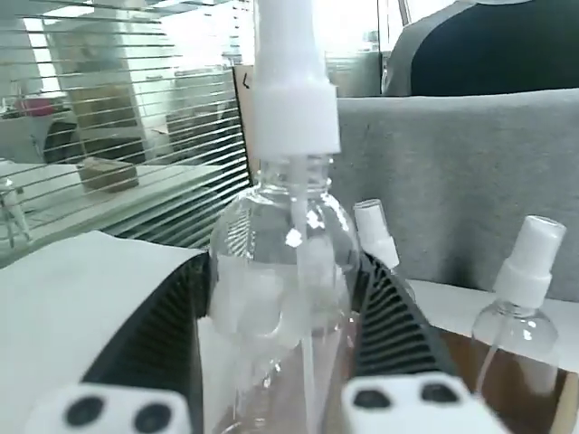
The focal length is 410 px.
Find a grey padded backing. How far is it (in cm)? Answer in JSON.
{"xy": [457, 167], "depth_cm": 36.5}
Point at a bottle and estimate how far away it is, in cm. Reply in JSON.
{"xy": [376, 241], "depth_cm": 25.5}
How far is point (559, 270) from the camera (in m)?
0.356
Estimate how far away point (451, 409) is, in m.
0.075
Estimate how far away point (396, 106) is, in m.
0.381
